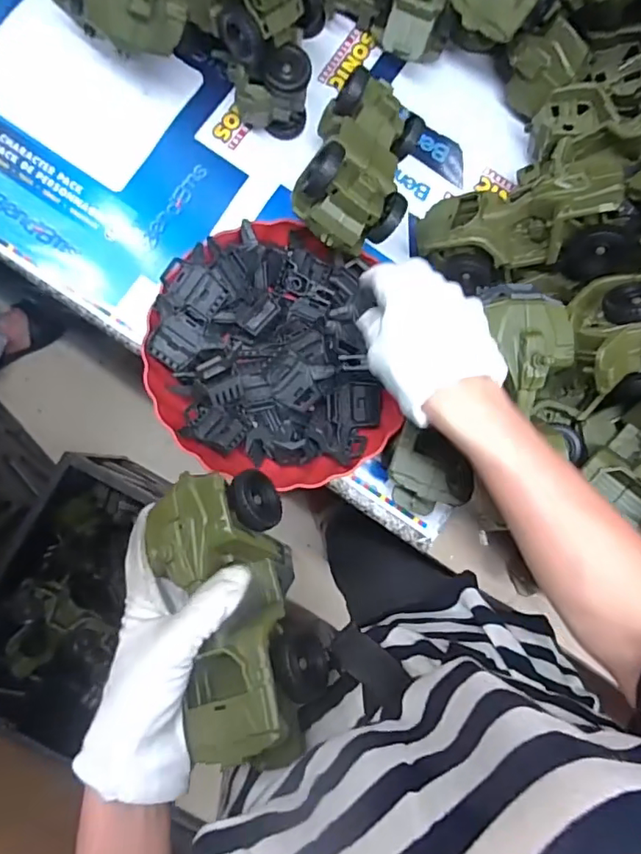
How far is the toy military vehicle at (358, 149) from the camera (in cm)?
48.7
